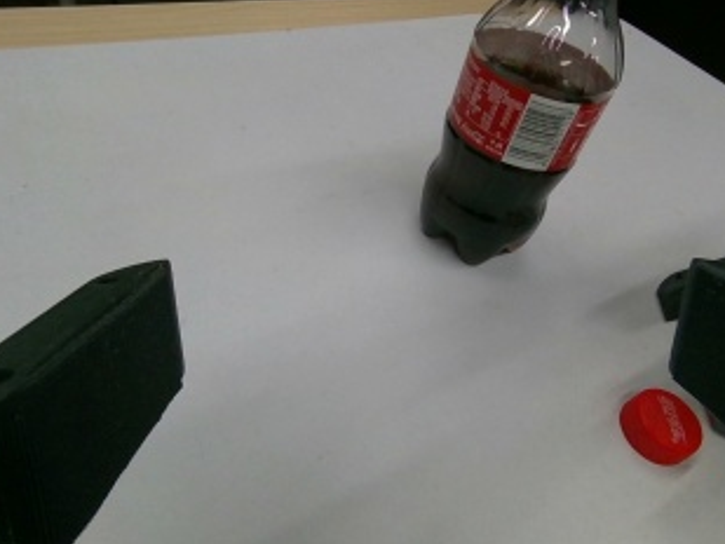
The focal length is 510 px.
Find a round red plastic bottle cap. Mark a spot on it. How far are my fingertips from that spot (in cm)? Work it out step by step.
Where the fingertips would meet: pixel (435, 306), depth ≈ 11.4 cm
Round red plastic bottle cap: pixel (660, 420), depth ≈ 21.1 cm
Ahead = object depth - fingertip depth = 21.1 - 11.4 = 9.7 cm
Right of the fingertips ≈ 10.2 cm
Down from the fingertips ≈ 5.4 cm
Straight-line distance = √(ahead² + right² + down²) = √(9.7² + 10.2² + 5.4²) = 15.1 cm
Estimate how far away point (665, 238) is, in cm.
31.5
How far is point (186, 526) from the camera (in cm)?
16.2
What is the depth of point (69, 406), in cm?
6.3
